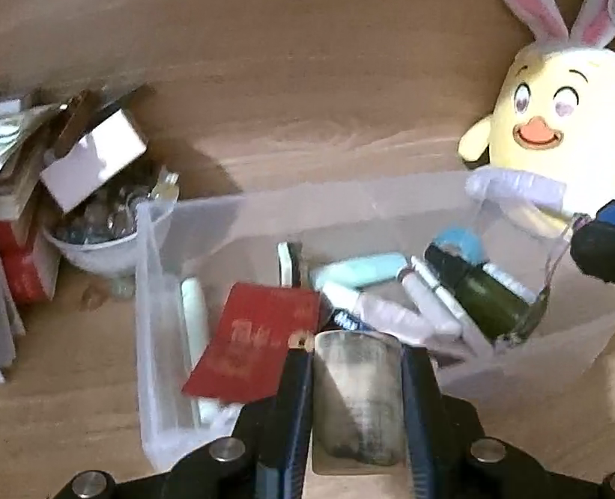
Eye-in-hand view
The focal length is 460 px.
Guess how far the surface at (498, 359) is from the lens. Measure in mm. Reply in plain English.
The distance between the lens and the surface at (498, 359) is 190 millimetres.
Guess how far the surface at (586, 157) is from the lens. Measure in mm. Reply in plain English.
The distance between the lens and the surface at (586, 157) is 308 millimetres.
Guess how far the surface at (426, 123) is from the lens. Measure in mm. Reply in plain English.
The distance between the lens and the surface at (426, 123) is 426 millimetres.
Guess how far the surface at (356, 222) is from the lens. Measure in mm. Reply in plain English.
The distance between the lens and the surface at (356, 222) is 325 millimetres.
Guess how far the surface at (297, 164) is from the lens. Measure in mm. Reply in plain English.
The distance between the lens and the surface at (297, 164) is 413 millimetres.
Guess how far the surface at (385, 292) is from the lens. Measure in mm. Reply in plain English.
The distance between the lens and the surface at (385, 292) is 329 millimetres.
